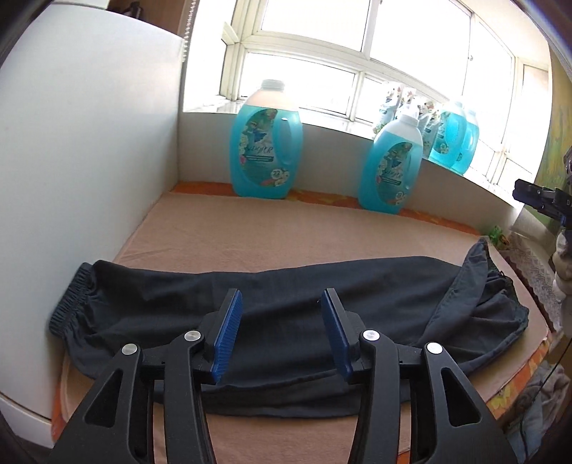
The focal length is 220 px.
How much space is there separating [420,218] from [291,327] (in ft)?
1.897

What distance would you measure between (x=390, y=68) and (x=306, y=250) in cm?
130.2

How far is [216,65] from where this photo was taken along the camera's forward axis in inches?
32.18

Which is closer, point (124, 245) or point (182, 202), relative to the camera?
point (124, 245)

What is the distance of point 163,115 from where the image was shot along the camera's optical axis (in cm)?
36.9

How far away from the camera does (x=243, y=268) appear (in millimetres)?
308

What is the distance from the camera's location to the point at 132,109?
0.254m

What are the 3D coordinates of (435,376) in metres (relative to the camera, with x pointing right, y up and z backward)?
(0.050, -0.045, -0.048)

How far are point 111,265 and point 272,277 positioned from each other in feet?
0.692

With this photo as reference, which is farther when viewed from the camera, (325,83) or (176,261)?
(325,83)

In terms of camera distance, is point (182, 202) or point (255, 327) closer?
point (255, 327)

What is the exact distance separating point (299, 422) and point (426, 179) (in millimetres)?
696

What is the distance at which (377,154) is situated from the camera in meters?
0.477

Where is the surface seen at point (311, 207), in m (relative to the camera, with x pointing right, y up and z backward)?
(0.068, 0.069, -0.493)

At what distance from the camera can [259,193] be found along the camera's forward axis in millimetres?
490

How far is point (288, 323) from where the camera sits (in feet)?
0.778

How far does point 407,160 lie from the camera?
0.456 meters
